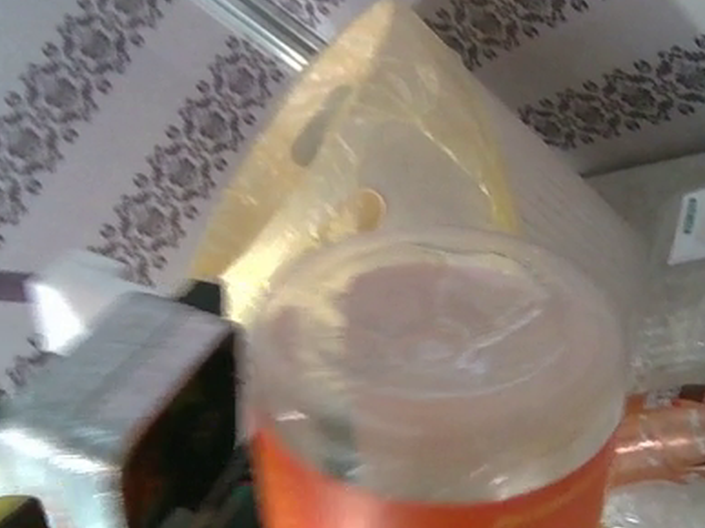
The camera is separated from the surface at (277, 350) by 116 millimeters.
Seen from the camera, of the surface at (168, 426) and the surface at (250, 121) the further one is the surface at (250, 121).
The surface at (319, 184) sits 403 millimeters from the camera.
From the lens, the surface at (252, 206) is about 641 millimeters away.
